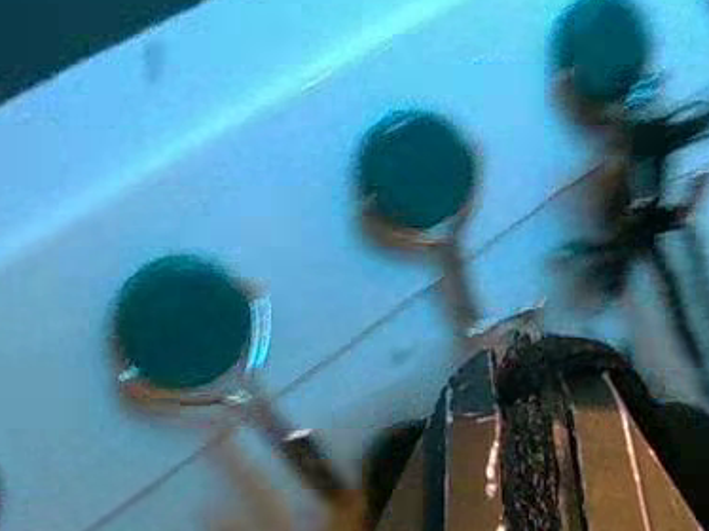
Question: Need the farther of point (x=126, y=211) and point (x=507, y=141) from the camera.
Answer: point (x=507, y=141)

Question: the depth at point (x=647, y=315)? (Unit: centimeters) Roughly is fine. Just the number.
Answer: 15

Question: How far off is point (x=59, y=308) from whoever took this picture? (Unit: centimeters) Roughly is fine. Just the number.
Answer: 11

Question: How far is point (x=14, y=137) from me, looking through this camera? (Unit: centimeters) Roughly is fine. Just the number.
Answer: 11

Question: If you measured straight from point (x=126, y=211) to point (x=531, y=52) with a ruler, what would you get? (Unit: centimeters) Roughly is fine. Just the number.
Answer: 7

